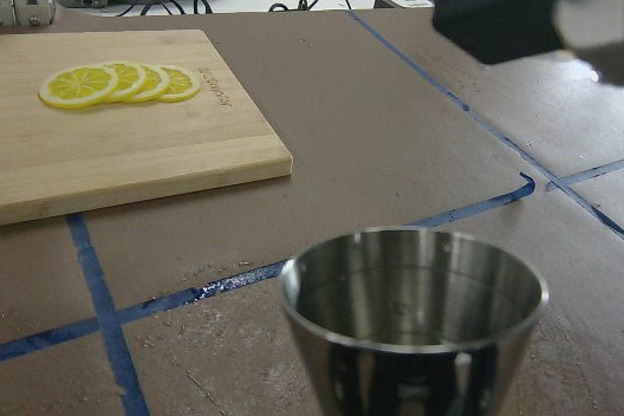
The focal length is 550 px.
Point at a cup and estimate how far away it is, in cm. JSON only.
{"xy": [414, 320], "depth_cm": 13.6}
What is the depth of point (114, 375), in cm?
27.9
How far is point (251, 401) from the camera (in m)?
0.283
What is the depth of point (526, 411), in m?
0.310
